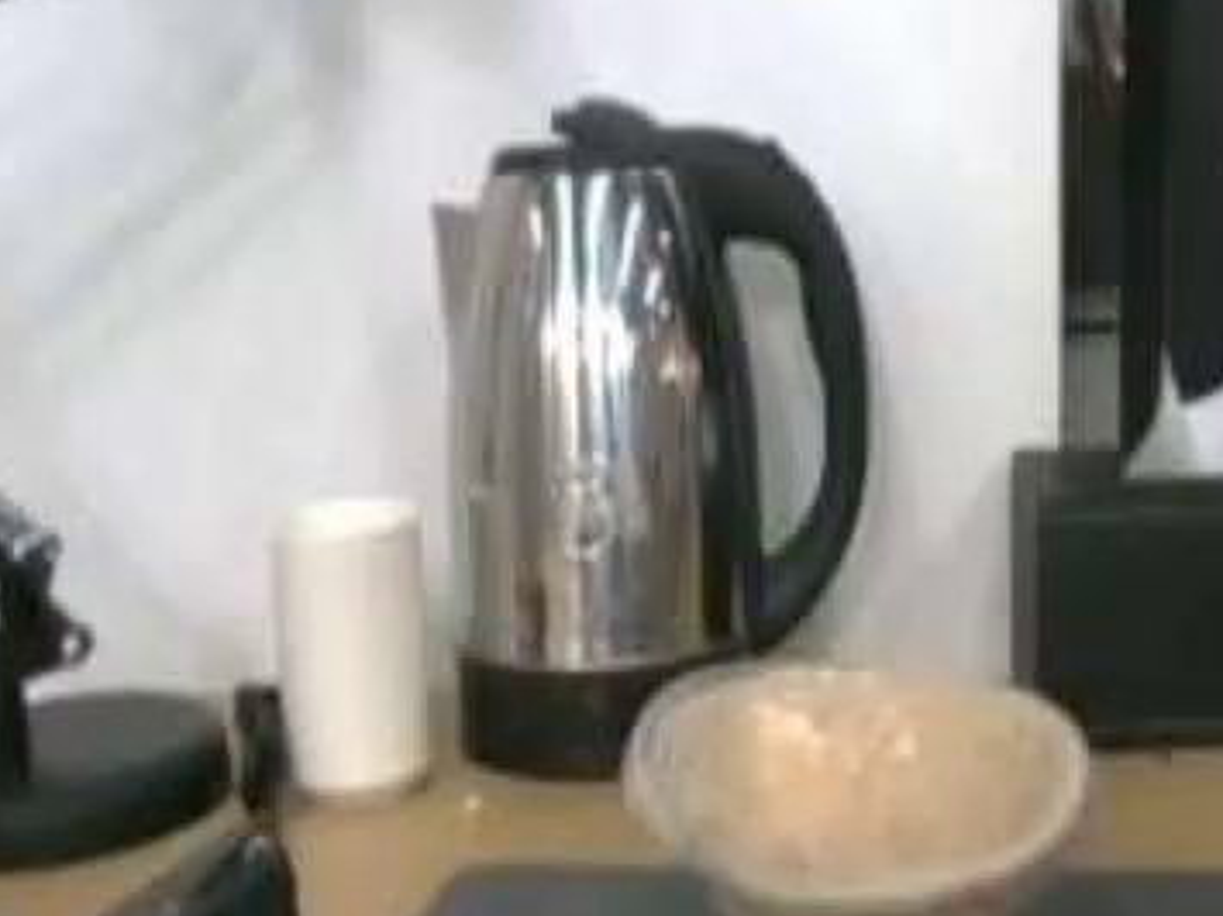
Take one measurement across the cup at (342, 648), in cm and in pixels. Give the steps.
Real size ≈ 6.6 cm
Opposite edges: (277, 650), (425, 647)
Size in the image = sqrt((425 - 277)^2 + (650 - 647)^2) = 148 px
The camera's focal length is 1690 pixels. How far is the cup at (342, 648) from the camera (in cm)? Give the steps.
Depth = focal length * real size / size in the image = 1690 * 6.6 / 148 = 75.4 cm
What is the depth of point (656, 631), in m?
0.808
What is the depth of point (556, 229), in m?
0.781
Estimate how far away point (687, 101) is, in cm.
89.7
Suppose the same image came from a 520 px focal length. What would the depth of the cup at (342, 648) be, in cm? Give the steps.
Depth = focal length * real size / size in the image = 520 * 6.6 / 148 = 23.2 cm
